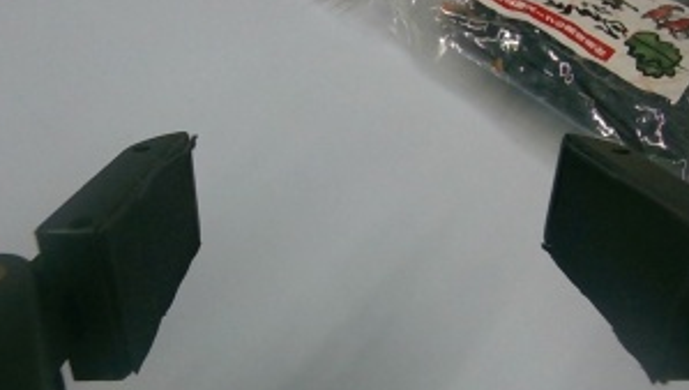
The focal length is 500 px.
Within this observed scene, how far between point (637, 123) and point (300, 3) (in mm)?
177

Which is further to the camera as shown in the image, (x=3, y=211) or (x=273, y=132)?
(x=273, y=132)

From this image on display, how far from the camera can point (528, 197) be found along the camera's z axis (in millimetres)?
218

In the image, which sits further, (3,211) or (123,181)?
(3,211)

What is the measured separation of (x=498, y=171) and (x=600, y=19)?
106mm

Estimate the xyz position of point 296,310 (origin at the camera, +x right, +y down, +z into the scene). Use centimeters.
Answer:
(-1.7, 4.0, 17.5)

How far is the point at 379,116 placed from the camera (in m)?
0.232

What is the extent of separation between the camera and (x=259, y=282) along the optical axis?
179mm

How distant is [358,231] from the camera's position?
19.6 cm

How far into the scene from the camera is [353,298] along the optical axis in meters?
0.181

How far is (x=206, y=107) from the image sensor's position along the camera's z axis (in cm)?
22.1

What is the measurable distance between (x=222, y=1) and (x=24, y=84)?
0.105 m

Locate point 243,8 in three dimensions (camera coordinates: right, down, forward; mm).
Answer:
(-54, -99, 262)

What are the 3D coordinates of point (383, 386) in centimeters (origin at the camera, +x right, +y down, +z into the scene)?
(1.3, 6.3, 16.5)

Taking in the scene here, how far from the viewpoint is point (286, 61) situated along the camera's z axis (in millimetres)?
244

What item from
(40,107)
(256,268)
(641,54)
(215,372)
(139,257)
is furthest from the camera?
(641,54)

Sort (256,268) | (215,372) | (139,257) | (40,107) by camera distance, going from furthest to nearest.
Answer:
(40,107) → (256,268) → (215,372) → (139,257)

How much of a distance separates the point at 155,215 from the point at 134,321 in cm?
1.8

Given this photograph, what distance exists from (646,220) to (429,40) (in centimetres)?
19.8

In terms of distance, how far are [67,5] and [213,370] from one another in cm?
19.7

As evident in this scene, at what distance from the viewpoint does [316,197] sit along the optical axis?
0.203 metres

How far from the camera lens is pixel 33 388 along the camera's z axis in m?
0.052

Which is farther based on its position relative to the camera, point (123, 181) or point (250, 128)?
point (250, 128)
